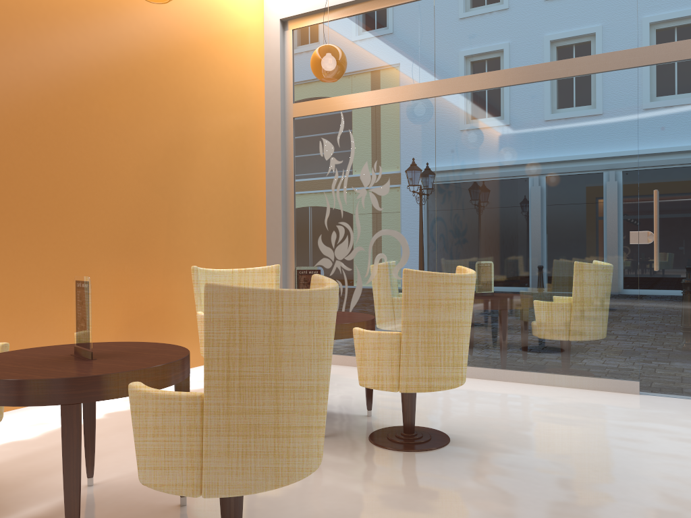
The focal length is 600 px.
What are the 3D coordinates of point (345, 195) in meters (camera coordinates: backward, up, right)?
(-5.85, 0.62, 0.00)

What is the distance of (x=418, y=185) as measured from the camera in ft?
17.9

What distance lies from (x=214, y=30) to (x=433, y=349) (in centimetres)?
390

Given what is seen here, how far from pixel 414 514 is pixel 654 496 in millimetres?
1102

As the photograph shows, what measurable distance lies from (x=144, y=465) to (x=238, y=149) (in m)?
4.31

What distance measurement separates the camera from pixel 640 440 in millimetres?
3472

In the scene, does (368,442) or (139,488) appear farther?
(368,442)

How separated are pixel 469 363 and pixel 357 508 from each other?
2866 millimetres

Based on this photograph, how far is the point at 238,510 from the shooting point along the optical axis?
2.14 metres

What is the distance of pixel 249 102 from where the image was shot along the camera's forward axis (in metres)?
5.99

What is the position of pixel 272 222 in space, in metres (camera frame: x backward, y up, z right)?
(-6.18, 0.37, -0.76)

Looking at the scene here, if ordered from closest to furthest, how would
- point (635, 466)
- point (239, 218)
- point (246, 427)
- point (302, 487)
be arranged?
point (246, 427) → point (302, 487) → point (635, 466) → point (239, 218)

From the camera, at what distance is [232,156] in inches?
227

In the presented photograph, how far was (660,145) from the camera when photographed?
177 inches

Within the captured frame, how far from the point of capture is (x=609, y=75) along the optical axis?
15.3ft

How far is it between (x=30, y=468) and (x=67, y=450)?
130 centimetres

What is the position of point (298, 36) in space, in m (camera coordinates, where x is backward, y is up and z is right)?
(-6.10, 2.27, -0.48)

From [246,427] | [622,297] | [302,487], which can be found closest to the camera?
[246,427]

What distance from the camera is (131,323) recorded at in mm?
4722

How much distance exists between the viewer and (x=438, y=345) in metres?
3.20

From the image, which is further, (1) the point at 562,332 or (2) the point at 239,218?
(2) the point at 239,218

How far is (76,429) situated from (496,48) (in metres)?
4.43

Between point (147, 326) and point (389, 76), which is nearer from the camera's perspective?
point (147, 326)
